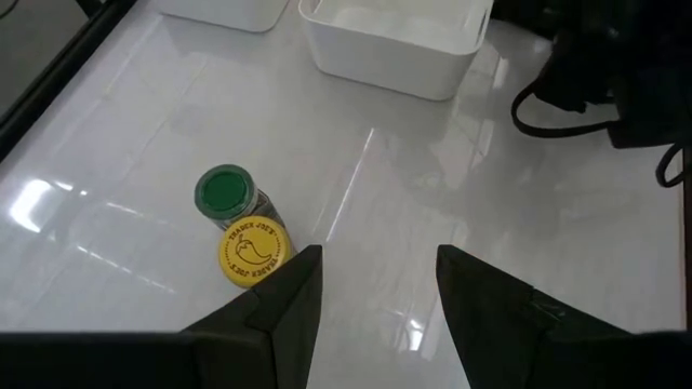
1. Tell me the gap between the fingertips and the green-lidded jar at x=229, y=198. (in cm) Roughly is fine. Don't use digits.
seventeen centimetres
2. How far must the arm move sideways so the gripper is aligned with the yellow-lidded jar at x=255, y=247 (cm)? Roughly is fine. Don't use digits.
left seven centimetres
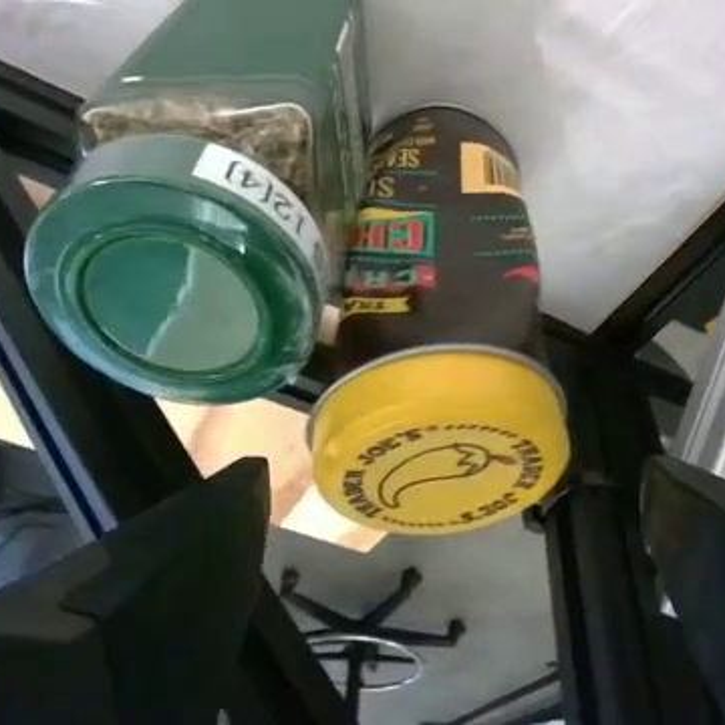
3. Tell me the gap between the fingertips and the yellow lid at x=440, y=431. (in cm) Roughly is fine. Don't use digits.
one centimetre
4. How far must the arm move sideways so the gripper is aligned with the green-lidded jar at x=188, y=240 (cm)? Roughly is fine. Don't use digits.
left four centimetres
